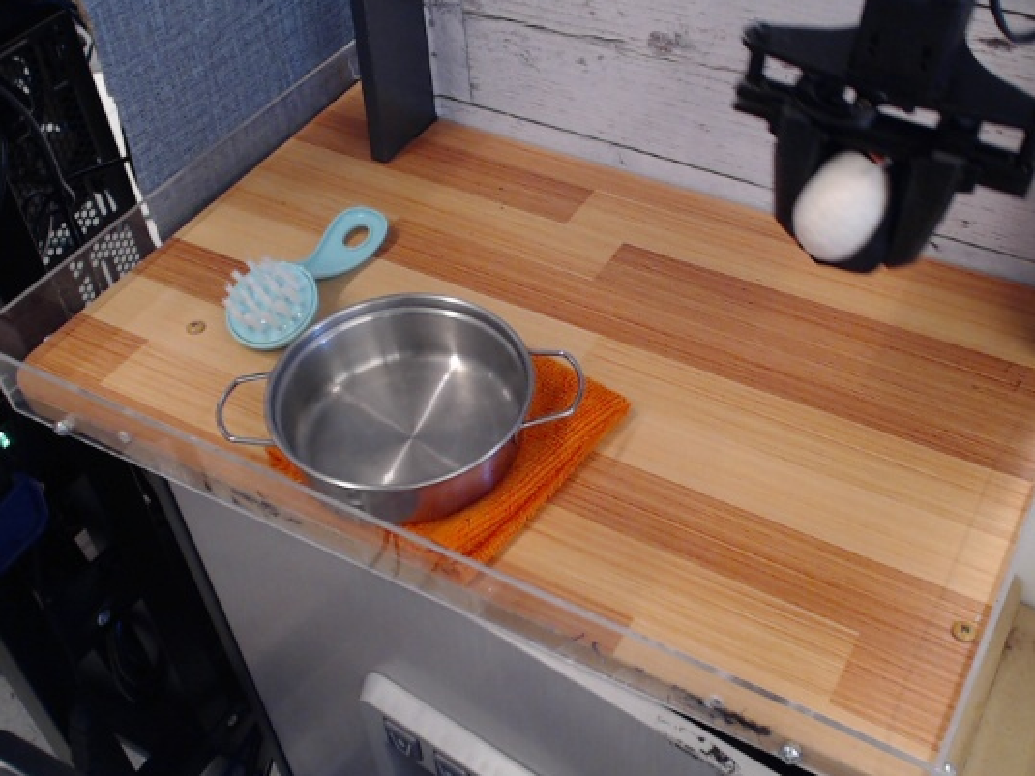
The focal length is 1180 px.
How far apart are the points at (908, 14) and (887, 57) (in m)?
0.015
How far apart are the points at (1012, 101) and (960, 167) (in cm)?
2.6
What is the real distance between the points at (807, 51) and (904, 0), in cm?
4.1
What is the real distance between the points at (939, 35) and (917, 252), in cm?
7.8
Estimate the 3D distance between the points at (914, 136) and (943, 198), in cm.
2.3
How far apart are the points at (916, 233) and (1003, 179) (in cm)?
3.3
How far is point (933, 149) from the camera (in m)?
0.380
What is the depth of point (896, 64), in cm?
36.2
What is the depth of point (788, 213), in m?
0.415
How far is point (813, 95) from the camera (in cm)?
38.8
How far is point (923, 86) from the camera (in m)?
0.363
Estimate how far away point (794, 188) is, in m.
0.406
